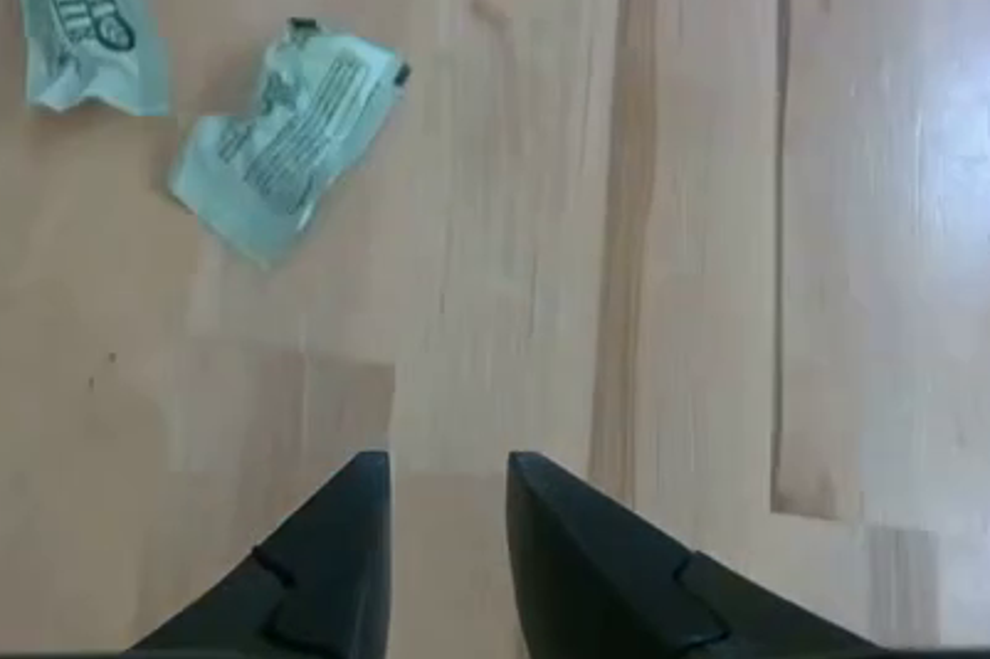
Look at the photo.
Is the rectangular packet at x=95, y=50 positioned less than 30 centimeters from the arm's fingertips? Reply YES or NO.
YES
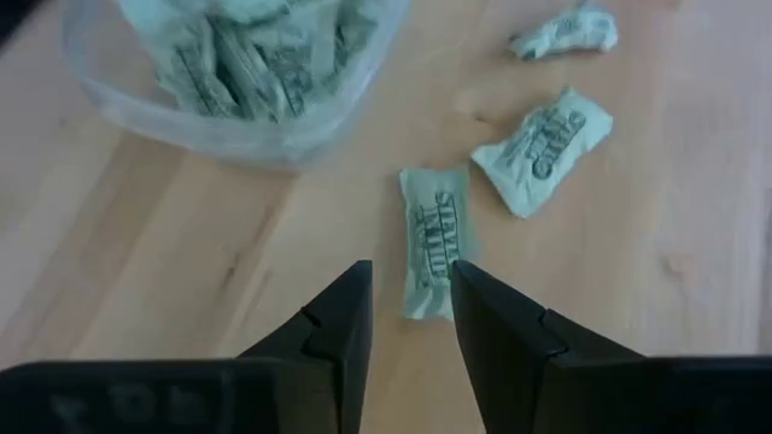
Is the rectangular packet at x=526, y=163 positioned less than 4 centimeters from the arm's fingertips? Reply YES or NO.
NO
